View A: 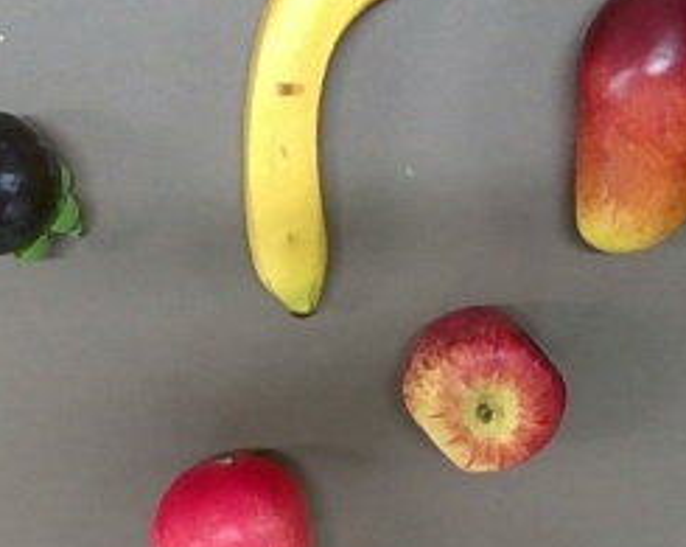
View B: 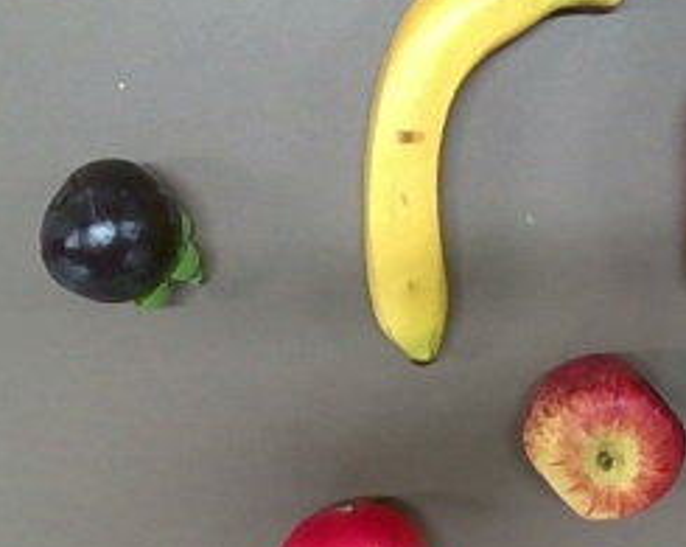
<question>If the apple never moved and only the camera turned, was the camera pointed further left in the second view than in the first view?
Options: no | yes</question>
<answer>yes</answer>
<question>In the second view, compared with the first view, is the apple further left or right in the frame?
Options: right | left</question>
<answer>right</answer>
